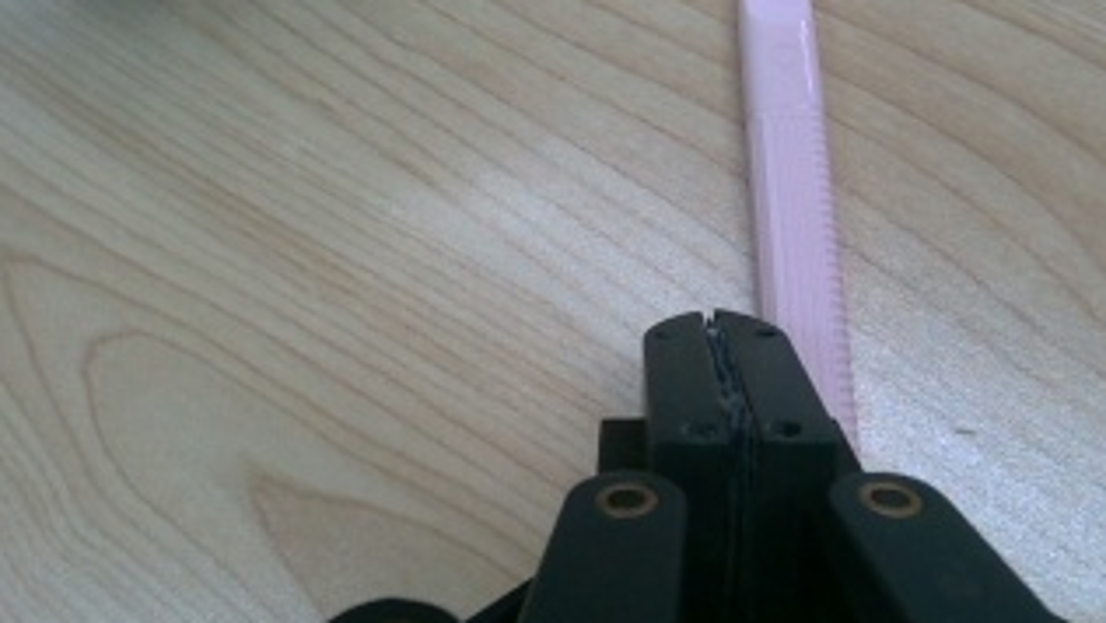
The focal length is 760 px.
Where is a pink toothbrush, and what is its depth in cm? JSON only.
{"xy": [799, 292], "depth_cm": 11.8}
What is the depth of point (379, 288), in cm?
12.9
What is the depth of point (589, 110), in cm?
13.4
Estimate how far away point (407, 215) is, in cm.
13.2
